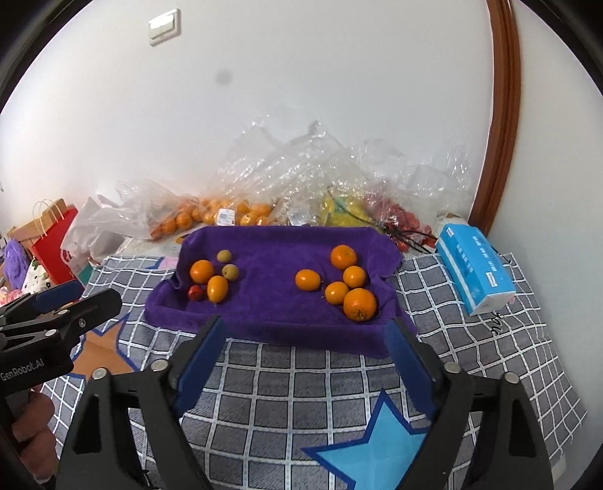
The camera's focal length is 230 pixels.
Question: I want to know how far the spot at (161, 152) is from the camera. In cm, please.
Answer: About 46.9 cm

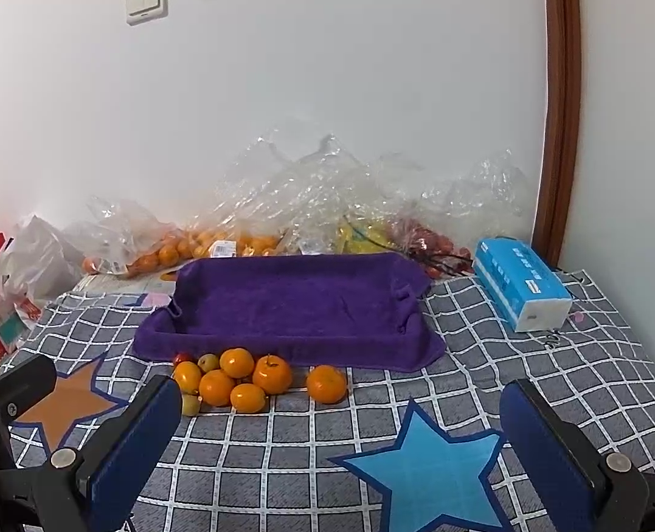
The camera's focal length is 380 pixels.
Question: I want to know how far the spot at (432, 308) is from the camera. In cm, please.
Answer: About 51.3 cm

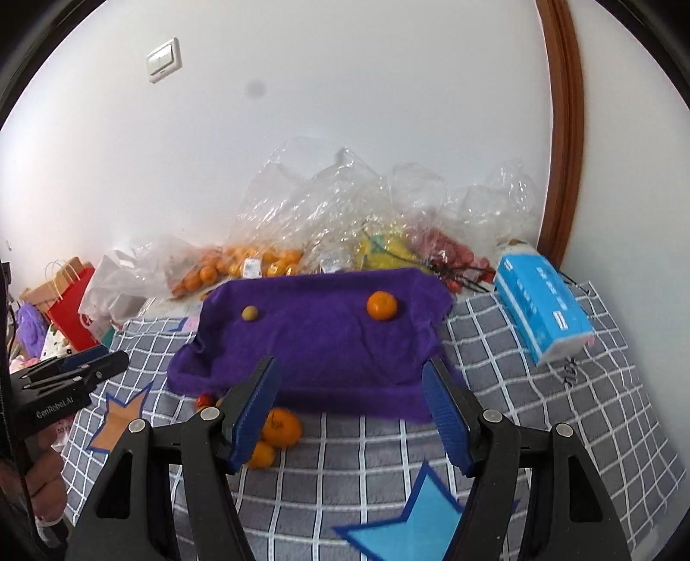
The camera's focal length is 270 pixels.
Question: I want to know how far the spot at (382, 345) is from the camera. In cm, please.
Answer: About 33.8 cm

